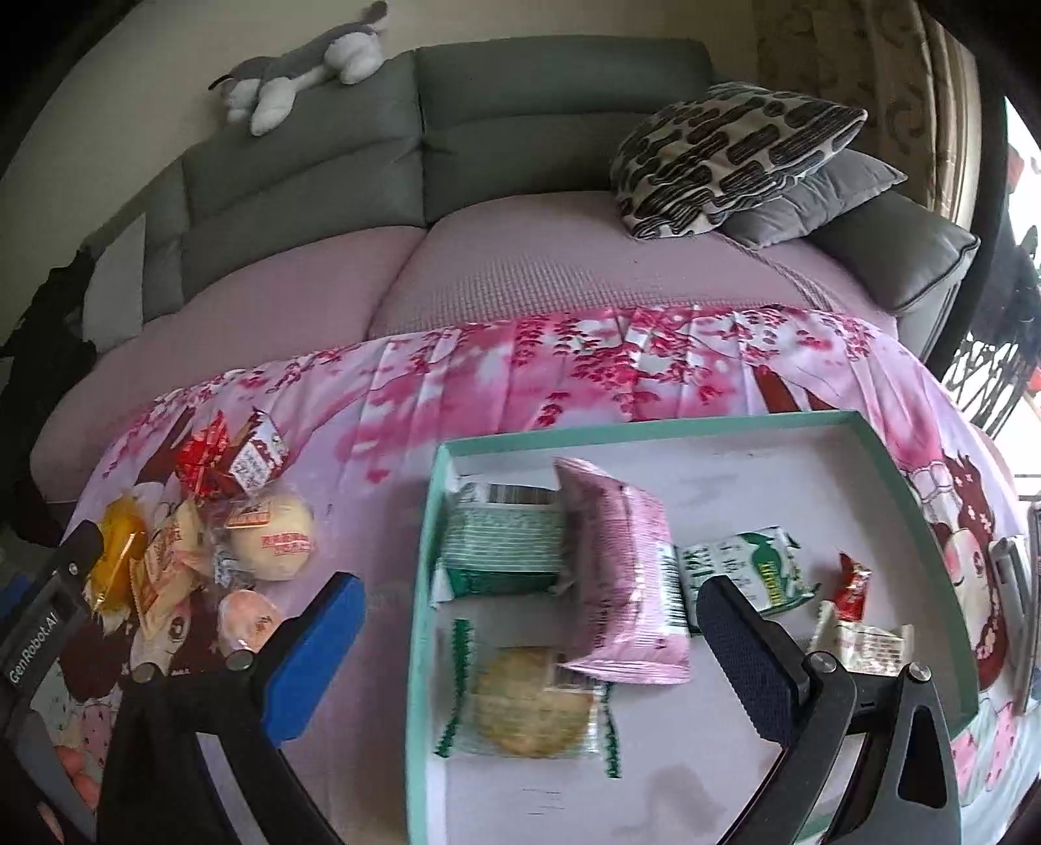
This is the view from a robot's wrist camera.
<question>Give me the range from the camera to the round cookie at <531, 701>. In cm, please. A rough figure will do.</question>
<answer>14 cm</answer>
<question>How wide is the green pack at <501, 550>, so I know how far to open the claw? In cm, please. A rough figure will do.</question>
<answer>6 cm</answer>
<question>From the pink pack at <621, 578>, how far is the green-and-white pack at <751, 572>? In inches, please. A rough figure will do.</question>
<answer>3 in</answer>
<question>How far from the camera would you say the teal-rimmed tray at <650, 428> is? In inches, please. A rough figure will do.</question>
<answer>9 in</answer>
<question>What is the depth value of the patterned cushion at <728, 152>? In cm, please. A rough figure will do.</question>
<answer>37 cm</answer>
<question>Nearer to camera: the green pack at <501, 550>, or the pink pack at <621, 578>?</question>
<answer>the pink pack</answer>
